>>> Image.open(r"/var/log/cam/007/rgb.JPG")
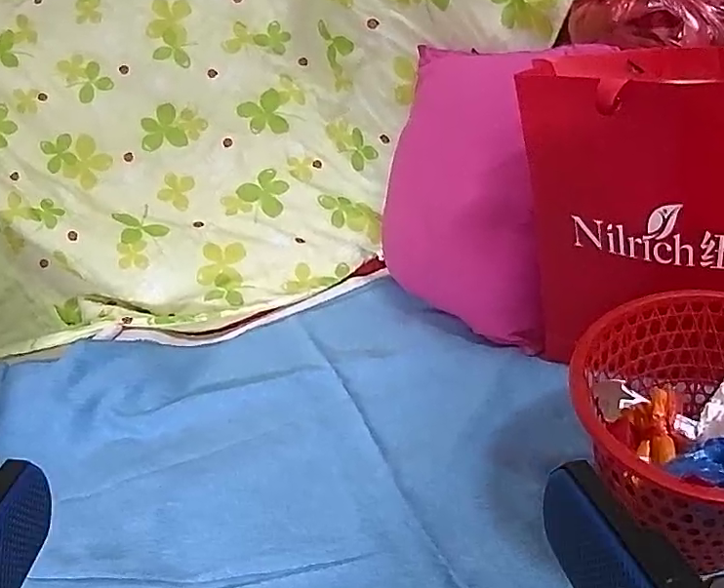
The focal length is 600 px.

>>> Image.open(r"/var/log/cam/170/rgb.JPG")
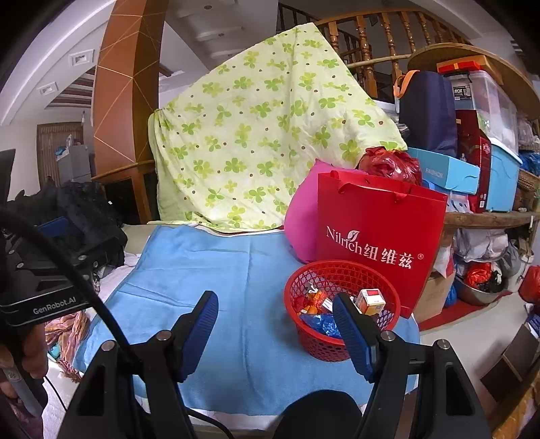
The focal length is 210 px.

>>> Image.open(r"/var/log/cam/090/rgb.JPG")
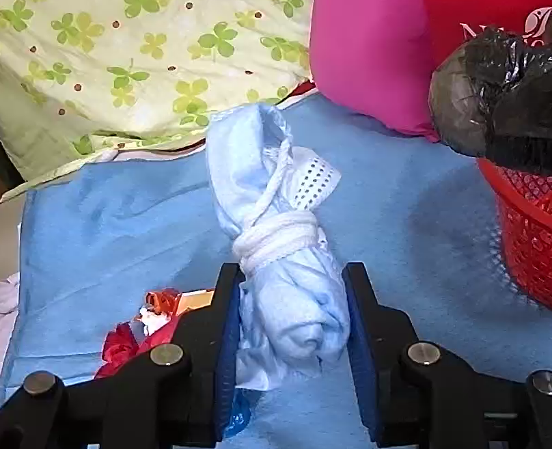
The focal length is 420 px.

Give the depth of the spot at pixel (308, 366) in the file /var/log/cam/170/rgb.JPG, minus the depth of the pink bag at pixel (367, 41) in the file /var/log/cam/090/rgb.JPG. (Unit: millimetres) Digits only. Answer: -187
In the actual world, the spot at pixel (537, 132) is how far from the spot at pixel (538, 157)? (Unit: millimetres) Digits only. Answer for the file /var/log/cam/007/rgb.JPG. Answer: 27
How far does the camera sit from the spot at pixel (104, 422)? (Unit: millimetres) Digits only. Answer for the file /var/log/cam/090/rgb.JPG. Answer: 62
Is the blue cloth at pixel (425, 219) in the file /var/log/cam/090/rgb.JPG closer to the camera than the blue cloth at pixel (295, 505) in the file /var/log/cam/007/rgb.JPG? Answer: yes
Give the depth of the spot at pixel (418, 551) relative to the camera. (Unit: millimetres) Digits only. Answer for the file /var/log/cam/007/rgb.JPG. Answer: 468
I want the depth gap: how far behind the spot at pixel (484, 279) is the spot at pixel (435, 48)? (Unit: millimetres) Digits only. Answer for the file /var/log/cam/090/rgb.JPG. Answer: 74
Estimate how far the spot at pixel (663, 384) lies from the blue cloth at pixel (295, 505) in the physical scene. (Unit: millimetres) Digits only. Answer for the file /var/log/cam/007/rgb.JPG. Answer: 368
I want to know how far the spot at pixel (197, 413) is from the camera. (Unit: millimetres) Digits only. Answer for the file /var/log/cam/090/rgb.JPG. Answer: 71
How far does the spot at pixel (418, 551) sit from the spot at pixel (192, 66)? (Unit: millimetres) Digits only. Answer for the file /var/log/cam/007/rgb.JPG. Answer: 966
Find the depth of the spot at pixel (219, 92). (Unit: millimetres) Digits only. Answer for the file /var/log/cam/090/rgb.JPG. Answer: 926
